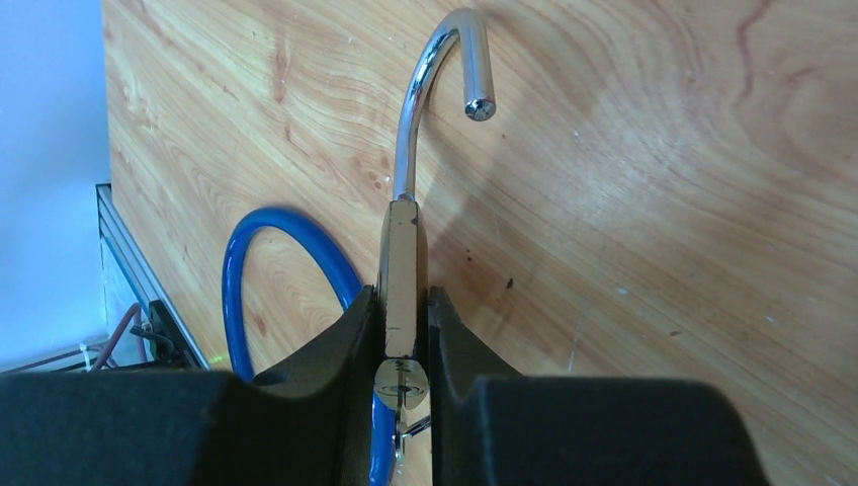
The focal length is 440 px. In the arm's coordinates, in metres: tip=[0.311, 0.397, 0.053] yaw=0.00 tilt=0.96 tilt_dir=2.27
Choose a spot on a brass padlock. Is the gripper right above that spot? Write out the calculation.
Brass padlock: at (403, 263)
Going straight down, the gripper lands at: (462, 279)
Error right in the picture ~ 0.013 m (measured in the arm's xy plane; from this camera angle, the point appears left of the landing spot)
Error up in the picture ~ 0.017 m
Picture right, in the arm's axes = (cos(yaw), sin(yaw)) = (cos(0.00), sin(0.00)) = (1.000, 0.000)
Picture up, in the arm's axes = (-sin(yaw), cos(yaw)) = (0.000, 1.000)
Move = error right * picture right + error up * picture up = 0.013 * (1.000, 0.000) + 0.017 * (0.000, 1.000) = (0.013, 0.017) m
New position = tip + move = (0.311, 0.397) + (0.013, 0.017) = (0.324, 0.414) m
Length of the move = sqrt(0.013**2 + 0.017**2) = 0.021 m
Lined up (within 0.02 m)? 0.021 >= 0.02, so no
